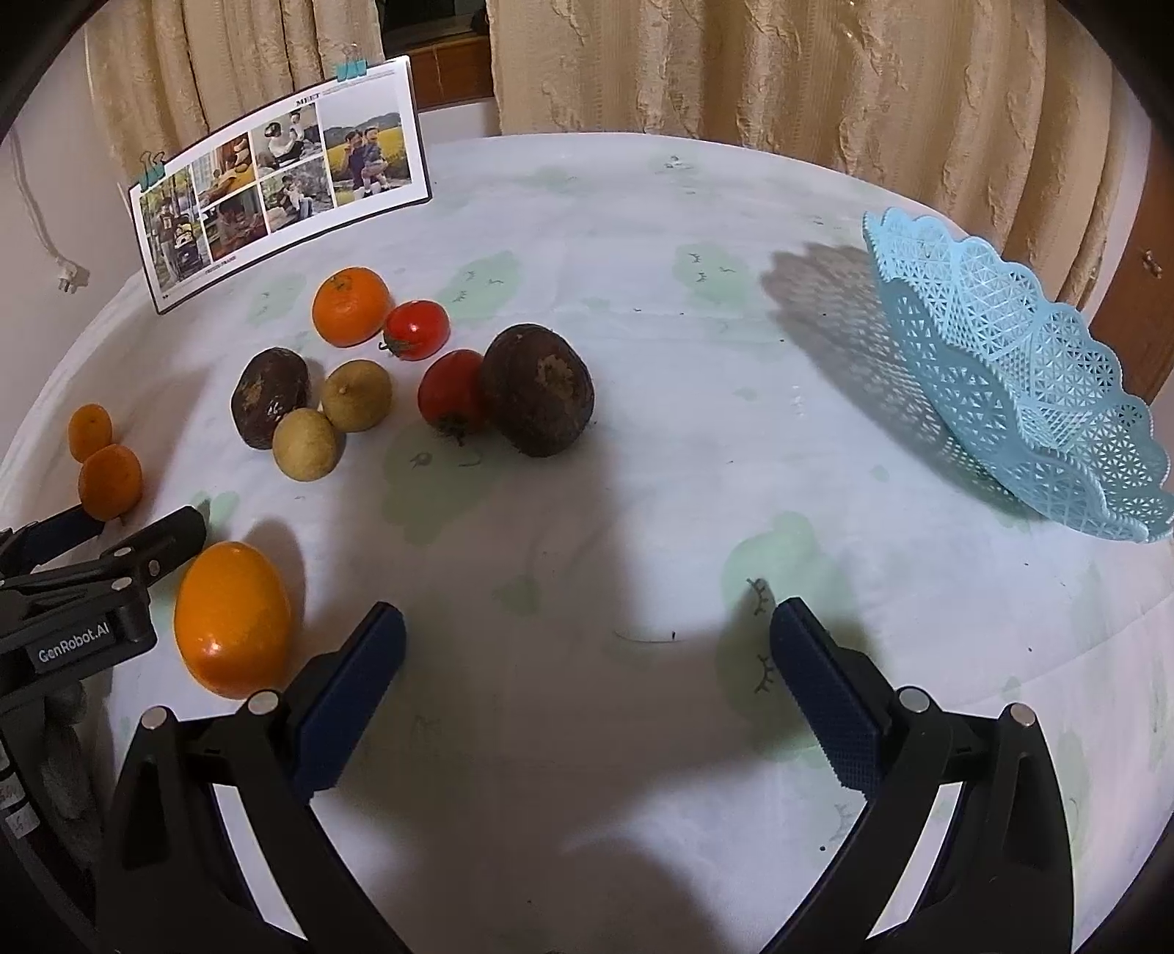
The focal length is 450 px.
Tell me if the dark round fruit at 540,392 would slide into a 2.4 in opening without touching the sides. Yes.
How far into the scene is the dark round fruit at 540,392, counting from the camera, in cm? 12.9 cm.
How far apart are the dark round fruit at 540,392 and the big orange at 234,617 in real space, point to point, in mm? 107 mm.
